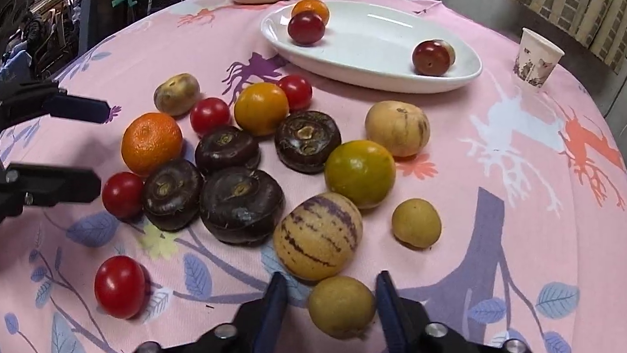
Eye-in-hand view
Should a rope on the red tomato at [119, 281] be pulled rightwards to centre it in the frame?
Yes
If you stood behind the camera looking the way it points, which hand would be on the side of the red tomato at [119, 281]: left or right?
Left
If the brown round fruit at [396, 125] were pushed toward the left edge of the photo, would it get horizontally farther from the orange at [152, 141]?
No
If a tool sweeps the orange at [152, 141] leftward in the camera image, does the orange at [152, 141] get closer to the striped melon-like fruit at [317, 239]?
No
